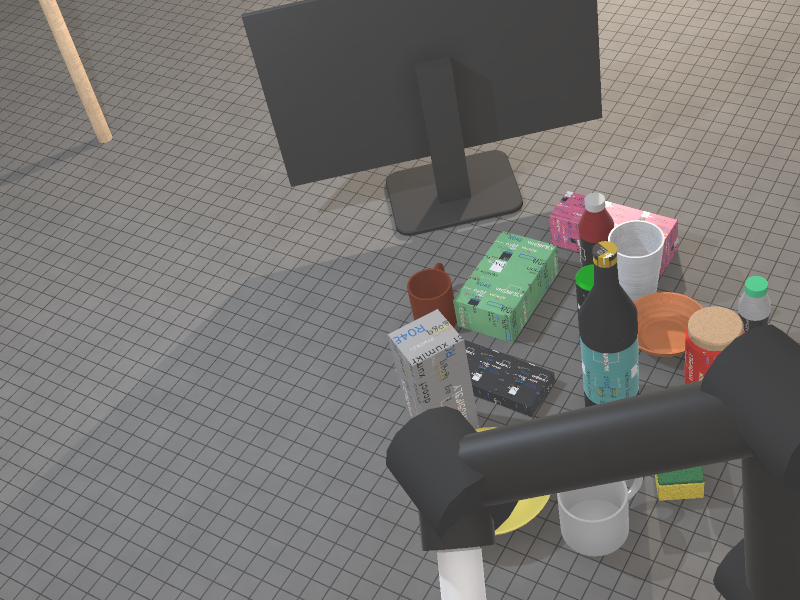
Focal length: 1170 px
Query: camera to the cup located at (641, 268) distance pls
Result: around 5.6 ft
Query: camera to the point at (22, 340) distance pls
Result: around 6.4 ft
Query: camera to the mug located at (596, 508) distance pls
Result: around 5.0 ft
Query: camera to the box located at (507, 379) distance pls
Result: around 5.5 ft
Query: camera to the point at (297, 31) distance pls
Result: around 5.8 ft
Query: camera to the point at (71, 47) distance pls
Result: around 7.1 ft
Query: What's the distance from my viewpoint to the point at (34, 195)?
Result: around 7.3 ft
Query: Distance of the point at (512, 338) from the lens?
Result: around 5.8 ft
